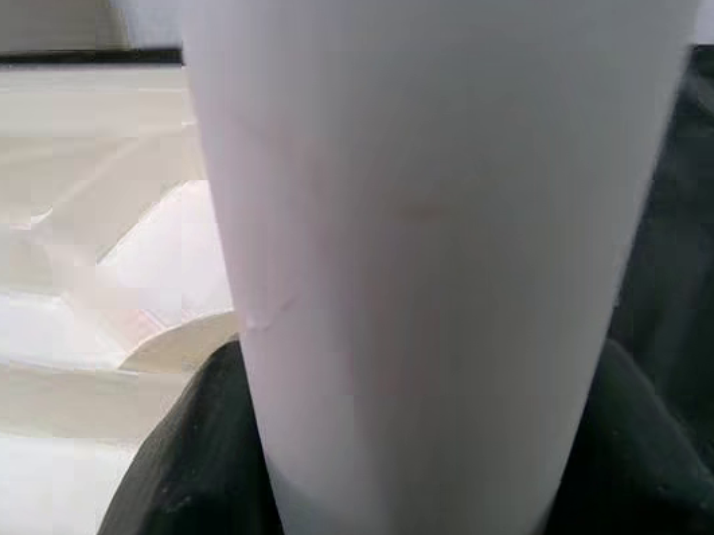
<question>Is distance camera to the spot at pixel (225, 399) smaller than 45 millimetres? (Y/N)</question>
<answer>N</answer>
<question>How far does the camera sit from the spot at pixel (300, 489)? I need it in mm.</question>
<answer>Depth: 59 millimetres.</answer>
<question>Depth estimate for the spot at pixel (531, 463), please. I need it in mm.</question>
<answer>I'd say 55 millimetres.</answer>
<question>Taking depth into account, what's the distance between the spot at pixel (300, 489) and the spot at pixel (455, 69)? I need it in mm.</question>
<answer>Around 46 millimetres.</answer>
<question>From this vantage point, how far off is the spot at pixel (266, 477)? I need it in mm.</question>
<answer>Somewhere near 62 millimetres.</answer>
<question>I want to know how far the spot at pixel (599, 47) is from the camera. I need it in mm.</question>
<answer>Roughly 49 millimetres from the viewpoint.</answer>
